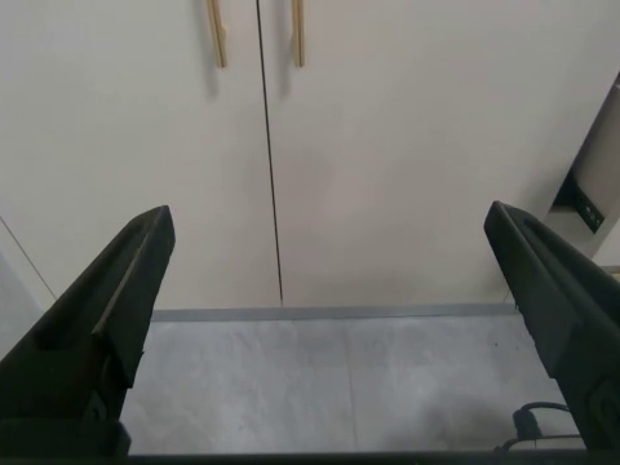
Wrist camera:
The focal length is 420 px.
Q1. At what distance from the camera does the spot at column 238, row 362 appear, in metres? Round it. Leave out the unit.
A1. 0.78

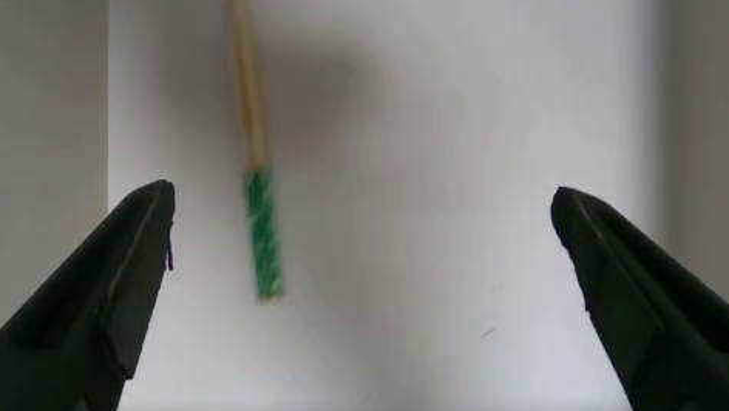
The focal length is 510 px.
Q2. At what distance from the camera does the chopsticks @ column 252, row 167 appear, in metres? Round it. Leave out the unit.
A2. 0.29

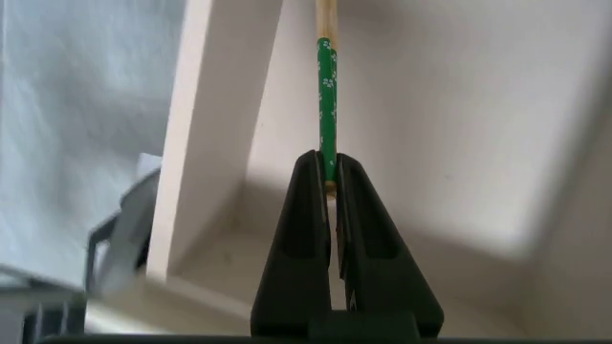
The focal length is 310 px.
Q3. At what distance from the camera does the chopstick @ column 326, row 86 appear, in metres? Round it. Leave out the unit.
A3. 0.14

